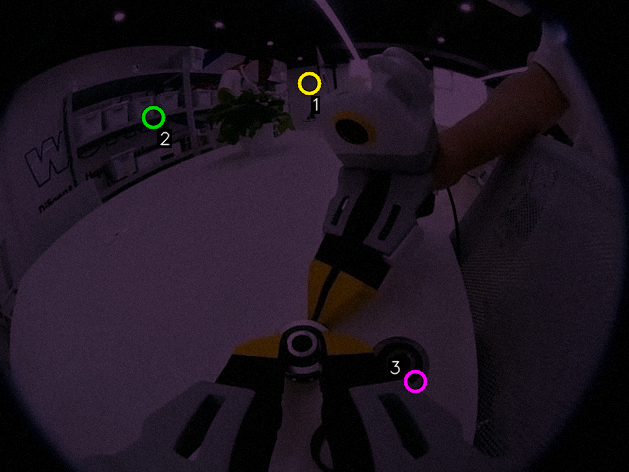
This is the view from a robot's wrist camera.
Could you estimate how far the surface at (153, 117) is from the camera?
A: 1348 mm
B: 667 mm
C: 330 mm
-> A: 1348 mm
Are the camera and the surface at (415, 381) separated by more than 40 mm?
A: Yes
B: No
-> A: Yes
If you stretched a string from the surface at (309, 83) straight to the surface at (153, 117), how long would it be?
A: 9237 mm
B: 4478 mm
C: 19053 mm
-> B: 4478 mm
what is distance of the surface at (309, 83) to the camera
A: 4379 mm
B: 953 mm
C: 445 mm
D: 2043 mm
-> A: 4379 mm
